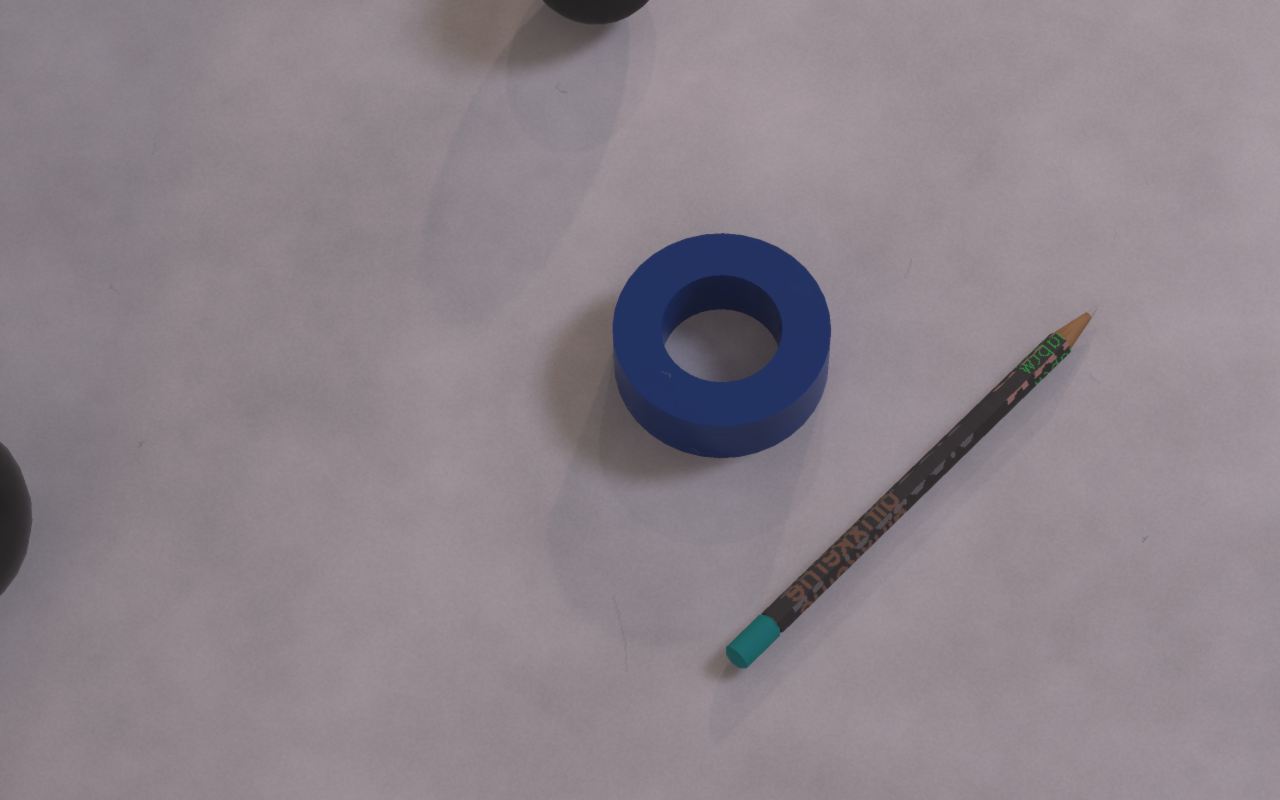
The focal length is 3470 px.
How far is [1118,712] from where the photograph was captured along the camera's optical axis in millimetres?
884

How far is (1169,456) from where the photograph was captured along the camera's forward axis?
917 mm

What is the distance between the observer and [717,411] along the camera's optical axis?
2.964ft

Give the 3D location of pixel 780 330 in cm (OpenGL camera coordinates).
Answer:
(3.7, 1.8, -92.2)

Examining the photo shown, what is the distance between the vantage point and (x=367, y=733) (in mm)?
884

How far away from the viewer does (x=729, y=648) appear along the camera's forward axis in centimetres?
88.7

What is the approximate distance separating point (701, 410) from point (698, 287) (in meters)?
0.039

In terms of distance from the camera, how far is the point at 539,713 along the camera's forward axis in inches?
34.89

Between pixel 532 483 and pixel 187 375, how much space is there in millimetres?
99

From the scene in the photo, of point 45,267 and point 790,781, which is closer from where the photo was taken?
point 790,781

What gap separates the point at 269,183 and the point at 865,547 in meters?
0.197

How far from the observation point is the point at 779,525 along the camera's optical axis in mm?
909

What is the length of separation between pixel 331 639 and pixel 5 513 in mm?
90

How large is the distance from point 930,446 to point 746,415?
2.07 inches

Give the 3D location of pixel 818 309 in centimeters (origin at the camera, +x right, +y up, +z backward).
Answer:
(4.7, 2.4, -91.7)

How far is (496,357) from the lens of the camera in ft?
3.062

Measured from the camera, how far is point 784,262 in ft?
3.030

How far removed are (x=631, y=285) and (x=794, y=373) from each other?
0.050 metres

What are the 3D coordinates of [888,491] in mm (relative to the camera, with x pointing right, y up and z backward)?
(65, -24, -908)
